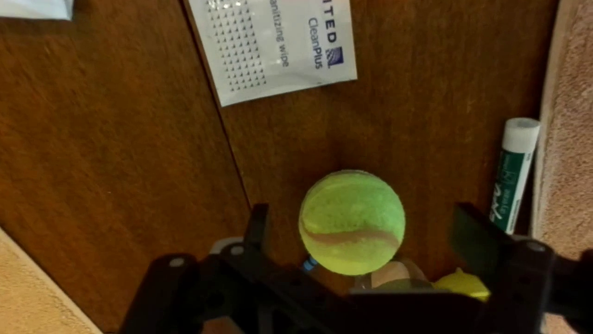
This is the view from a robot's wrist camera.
> Would you say the green ball is wider than 0.03 metres?
yes
> Distance, the green-and-white marker @ column 512, row 176 to the green ball @ column 352, row 222?
0.119 metres
> Which one is more in the foreground, the green-and-white marker or the green ball?
the green ball
